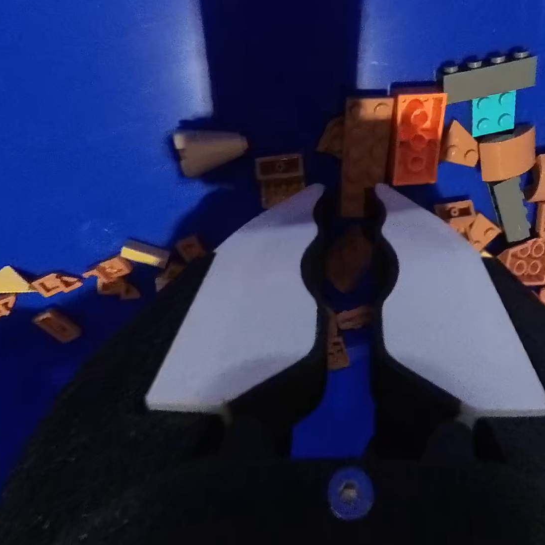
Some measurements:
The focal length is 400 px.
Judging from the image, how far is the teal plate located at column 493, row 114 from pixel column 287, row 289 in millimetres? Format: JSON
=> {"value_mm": 101}
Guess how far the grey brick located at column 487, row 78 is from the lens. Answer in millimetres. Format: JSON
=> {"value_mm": 113}
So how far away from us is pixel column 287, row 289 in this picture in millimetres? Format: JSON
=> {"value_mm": 88}
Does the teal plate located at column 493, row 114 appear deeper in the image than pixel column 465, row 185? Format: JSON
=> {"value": false}
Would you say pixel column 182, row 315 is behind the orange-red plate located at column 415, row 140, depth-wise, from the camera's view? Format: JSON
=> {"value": false}
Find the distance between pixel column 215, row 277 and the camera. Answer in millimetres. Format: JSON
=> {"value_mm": 93}
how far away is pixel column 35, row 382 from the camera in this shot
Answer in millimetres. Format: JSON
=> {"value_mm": 199}
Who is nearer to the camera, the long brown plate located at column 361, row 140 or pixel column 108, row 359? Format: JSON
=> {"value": "pixel column 108, row 359"}
